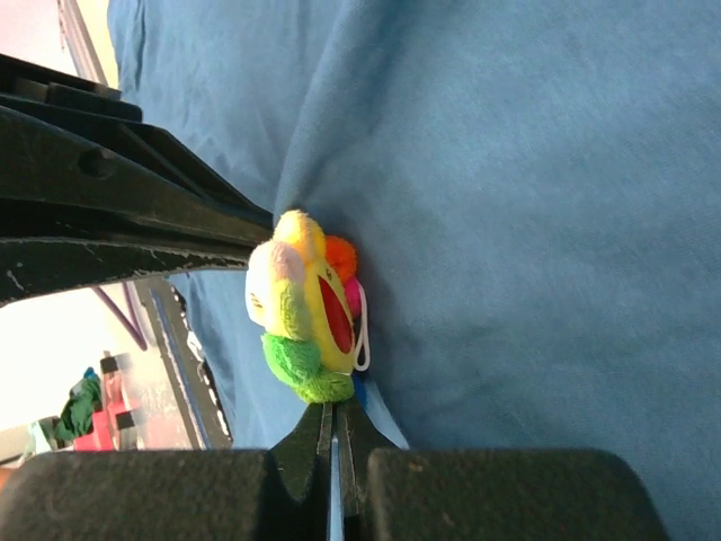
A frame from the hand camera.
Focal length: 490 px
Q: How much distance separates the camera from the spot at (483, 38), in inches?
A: 4.3 in
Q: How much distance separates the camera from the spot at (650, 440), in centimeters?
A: 9.6 cm
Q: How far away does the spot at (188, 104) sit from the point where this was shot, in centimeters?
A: 28.5 cm
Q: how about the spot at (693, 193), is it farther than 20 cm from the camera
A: no
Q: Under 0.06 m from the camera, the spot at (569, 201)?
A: no
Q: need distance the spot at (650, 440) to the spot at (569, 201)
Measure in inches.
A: 1.9 in
